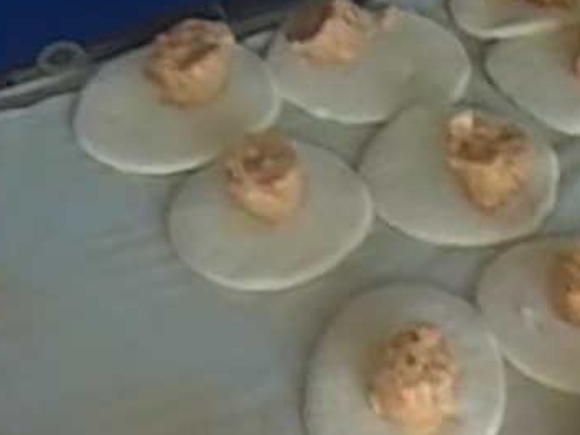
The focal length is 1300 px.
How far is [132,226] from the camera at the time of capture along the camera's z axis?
2.158ft

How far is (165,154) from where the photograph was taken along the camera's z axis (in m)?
0.688

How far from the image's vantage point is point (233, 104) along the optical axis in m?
0.680

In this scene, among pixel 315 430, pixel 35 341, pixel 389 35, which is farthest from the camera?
pixel 389 35

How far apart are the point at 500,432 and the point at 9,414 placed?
225 millimetres

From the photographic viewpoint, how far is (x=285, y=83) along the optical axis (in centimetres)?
70.8

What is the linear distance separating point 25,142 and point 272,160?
152 millimetres

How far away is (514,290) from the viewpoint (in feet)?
1.967

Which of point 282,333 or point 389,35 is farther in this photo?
point 389,35

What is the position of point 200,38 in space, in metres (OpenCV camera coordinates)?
(-0.046, -0.092, 0.680)

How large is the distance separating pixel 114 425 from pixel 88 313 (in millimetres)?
69

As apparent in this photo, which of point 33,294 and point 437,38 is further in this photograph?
point 437,38

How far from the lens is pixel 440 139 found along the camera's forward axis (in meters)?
0.636

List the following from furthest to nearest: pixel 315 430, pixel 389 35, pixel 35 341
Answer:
pixel 389 35 > pixel 35 341 > pixel 315 430

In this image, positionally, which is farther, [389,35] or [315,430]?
[389,35]

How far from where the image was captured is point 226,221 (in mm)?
644

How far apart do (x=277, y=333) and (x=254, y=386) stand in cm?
3.2

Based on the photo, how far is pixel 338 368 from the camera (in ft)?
1.916

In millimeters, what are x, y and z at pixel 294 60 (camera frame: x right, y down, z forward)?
(2, -84, 707)

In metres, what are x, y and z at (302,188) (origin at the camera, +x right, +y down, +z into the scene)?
(0.006, -0.014, 0.649)

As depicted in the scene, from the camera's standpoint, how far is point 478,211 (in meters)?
0.634

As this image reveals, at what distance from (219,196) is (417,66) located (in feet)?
0.460

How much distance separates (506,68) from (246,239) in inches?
7.03
